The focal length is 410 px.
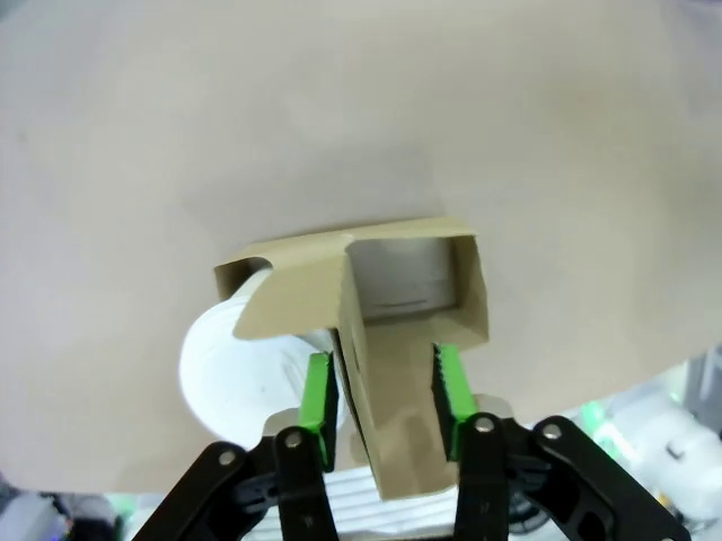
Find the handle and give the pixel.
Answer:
[388,451]

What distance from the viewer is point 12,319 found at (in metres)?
0.356

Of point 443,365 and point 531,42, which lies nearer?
point 443,365

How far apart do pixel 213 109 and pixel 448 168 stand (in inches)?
8.26

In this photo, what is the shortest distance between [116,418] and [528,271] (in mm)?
463

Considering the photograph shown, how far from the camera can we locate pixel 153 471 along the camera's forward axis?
0.403 meters

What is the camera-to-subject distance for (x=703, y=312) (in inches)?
14.99

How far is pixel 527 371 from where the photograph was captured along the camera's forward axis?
0.386 metres

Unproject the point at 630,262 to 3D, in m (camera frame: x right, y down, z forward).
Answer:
(0.280, -0.015, 0.362)

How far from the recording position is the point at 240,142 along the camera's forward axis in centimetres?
32.7

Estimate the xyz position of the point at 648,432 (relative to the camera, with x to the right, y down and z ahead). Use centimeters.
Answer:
(45.8, 24.8, 50.5)

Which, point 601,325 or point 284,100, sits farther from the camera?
point 601,325

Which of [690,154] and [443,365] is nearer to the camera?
[443,365]

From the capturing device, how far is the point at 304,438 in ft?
0.327

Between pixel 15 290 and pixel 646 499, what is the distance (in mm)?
540

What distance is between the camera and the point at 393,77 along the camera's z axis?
12.52 inches

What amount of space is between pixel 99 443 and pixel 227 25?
0.476 m

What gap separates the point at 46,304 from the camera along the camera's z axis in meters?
0.353
